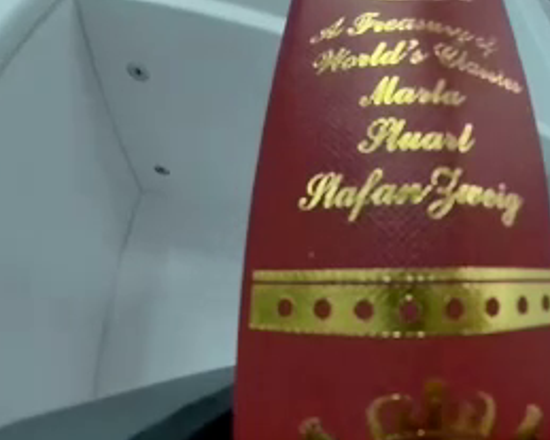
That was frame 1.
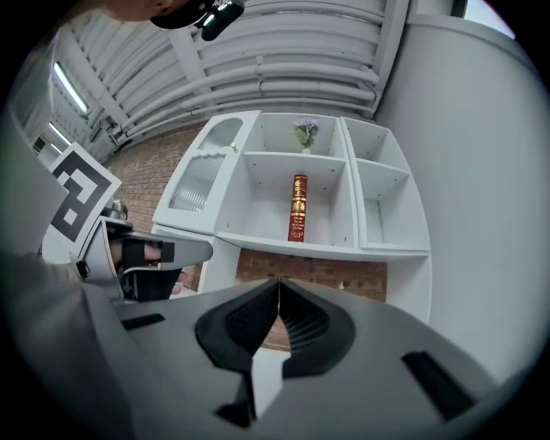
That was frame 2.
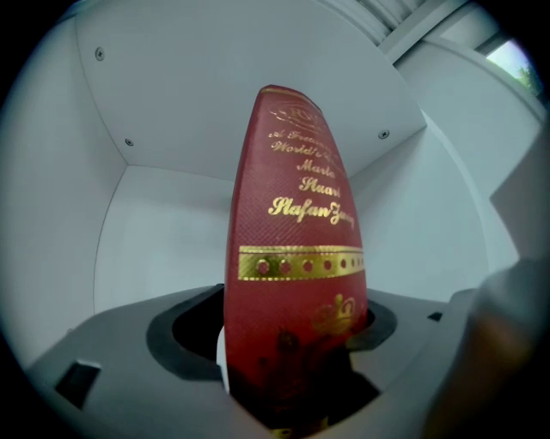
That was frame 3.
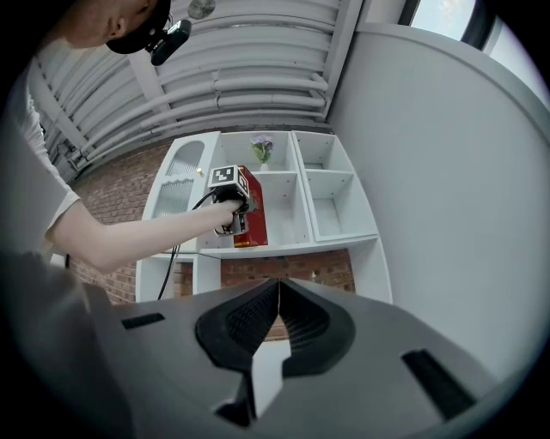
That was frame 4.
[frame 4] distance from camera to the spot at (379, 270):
44 centimetres.
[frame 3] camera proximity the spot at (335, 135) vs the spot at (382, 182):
The spot at (335, 135).
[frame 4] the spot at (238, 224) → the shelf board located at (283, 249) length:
20 centimetres.
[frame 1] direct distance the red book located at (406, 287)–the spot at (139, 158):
30 centimetres.
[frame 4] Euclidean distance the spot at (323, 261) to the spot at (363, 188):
70 centimetres.
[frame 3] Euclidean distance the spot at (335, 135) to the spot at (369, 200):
10 centimetres.
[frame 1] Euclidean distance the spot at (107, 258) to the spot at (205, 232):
10 centimetres.
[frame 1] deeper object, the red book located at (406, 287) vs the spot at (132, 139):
The spot at (132, 139).
